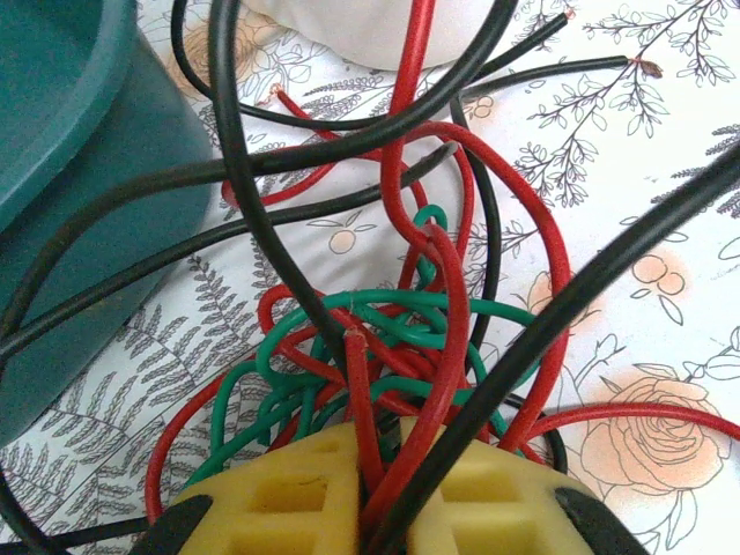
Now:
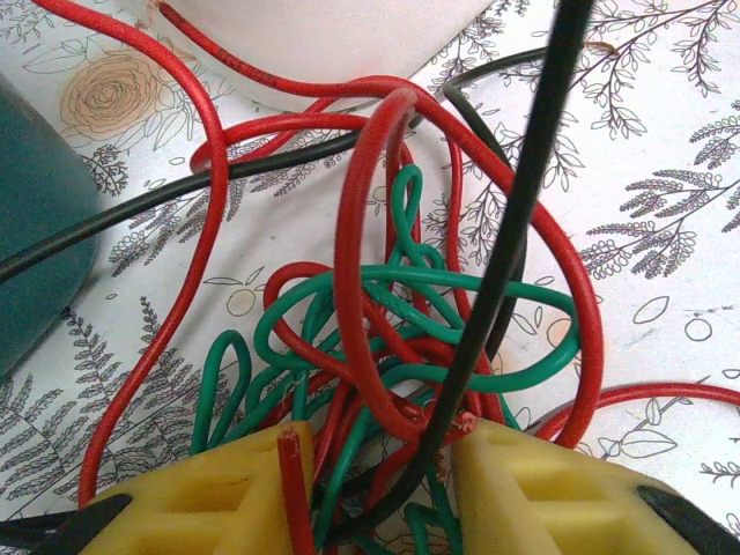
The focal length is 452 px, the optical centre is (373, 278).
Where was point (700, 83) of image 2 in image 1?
out of view
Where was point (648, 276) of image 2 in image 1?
[734, 216]
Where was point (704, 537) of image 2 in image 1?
on the gripper
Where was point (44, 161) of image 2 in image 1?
[178, 111]
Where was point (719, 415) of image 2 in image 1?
out of view
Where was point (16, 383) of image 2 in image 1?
[148, 311]
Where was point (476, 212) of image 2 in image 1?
[562, 158]
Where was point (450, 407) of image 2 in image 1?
on the gripper
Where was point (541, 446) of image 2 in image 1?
on the gripper
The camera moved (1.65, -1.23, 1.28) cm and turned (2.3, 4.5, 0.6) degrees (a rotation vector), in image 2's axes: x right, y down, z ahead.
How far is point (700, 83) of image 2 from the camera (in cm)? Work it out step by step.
In image 1: out of view, so can't triangulate
Depth by eye ≈ 13.7 cm
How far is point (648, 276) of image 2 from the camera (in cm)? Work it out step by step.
In image 1: (734, 216)
Lens distortion: small
Without the rotation = (734, 216) rotated by (-2.3, -4.5, -0.6) degrees = (677, 234)
Disparity in y = 234 - 276 = -42 px
Pixels from centre = 234 - 278 = -44 px
Depth = (focal length × move down - pixels from centre × move ahead) / disparity = (452 × (-1.23) - (-44) × 1.28) / (-42) = (-555.96 - (-56.32)) / (-42) = -499.64 / (-42) = 11.9 cm
